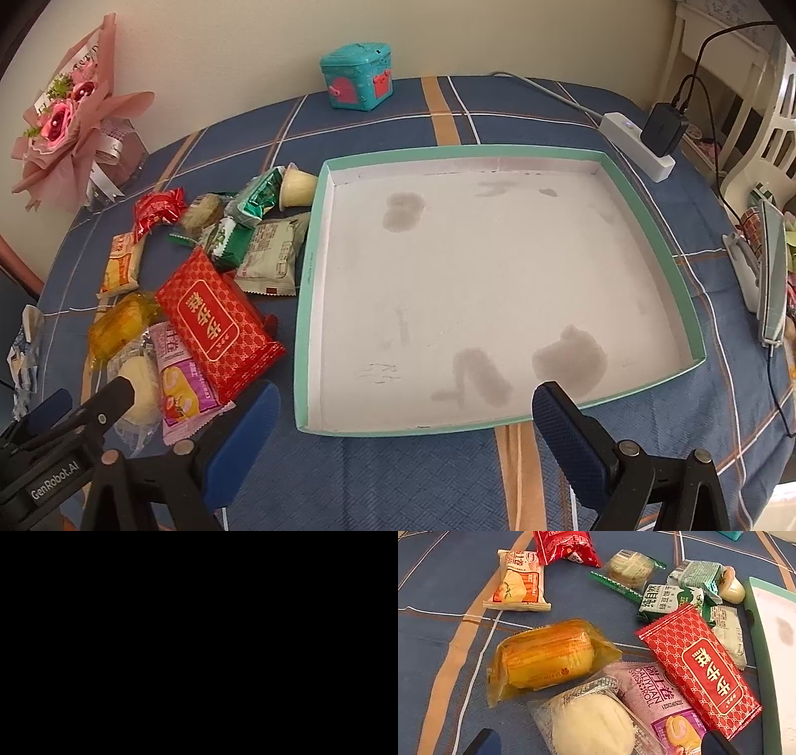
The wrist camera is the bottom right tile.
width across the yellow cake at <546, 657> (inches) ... 1.8
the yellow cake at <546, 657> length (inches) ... 3.8
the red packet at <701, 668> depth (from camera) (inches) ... 6.7
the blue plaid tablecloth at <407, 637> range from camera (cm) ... 22.4
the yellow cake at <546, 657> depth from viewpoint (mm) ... 169
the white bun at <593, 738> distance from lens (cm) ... 14.7
